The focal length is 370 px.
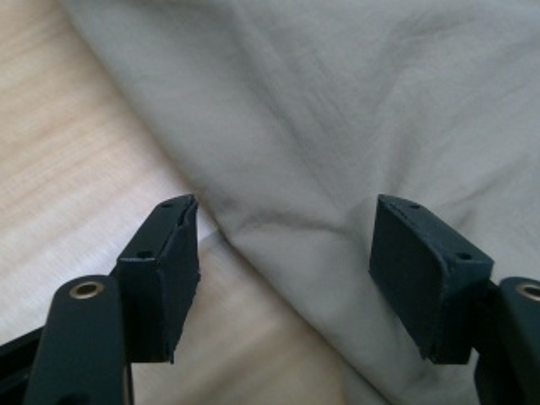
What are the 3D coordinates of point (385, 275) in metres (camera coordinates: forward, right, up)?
(0.090, 0.028, -0.018)

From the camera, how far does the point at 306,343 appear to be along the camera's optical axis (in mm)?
103

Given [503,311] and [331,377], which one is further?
[331,377]

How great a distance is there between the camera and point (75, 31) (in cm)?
14.5

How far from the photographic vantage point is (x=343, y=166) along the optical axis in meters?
0.107

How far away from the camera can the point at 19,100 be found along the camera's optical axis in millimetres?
130

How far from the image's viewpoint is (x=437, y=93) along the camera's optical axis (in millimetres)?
129

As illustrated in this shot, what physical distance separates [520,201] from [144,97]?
0.124m

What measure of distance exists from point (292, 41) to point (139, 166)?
0.229 ft

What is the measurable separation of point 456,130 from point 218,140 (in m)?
0.077

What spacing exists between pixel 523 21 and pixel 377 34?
6.9cm

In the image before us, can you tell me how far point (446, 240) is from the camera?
0.076m

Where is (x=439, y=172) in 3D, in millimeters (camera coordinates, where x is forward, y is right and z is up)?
(112, 50, 9)

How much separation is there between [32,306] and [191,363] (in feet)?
0.162

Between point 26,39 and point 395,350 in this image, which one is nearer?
point 395,350

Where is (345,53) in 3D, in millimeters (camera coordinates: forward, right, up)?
(132, 27, 53)

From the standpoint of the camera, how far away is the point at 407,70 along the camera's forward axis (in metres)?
0.133

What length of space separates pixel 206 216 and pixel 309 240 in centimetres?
2.8

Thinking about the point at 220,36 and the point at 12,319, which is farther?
the point at 220,36

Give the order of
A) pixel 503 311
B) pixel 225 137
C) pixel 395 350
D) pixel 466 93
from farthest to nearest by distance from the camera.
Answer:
pixel 466 93, pixel 225 137, pixel 395 350, pixel 503 311

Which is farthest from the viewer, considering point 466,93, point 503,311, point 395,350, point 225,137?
point 466,93

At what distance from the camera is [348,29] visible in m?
0.139

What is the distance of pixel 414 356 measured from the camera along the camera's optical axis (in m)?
0.087
